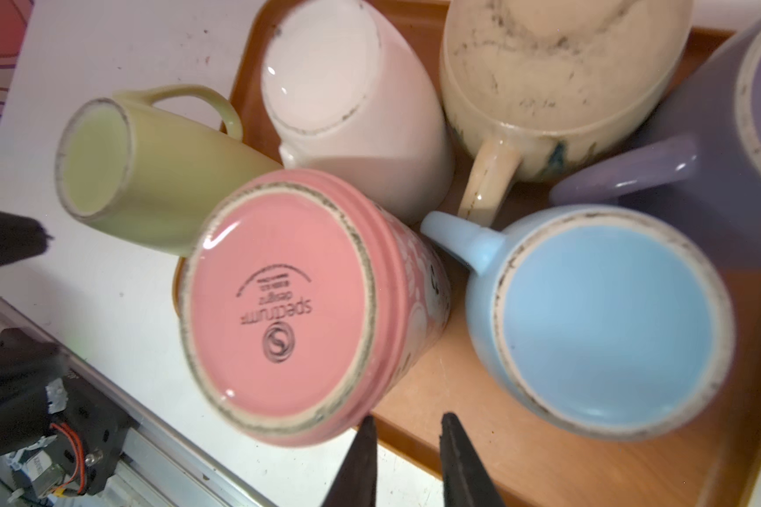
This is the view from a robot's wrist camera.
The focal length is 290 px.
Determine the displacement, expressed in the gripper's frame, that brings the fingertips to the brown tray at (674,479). Right 5.6 inches; down 3.1 inches; forward 1.2 inches
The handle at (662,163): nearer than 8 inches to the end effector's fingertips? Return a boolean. True
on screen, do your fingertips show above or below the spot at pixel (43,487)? Above
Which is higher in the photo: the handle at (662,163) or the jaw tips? The handle at (662,163)
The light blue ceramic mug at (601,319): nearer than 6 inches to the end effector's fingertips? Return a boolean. True
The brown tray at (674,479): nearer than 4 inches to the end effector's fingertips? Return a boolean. False
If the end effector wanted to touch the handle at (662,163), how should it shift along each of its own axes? Right 3.5 inches; up 2.8 inches; forward 1.8 inches
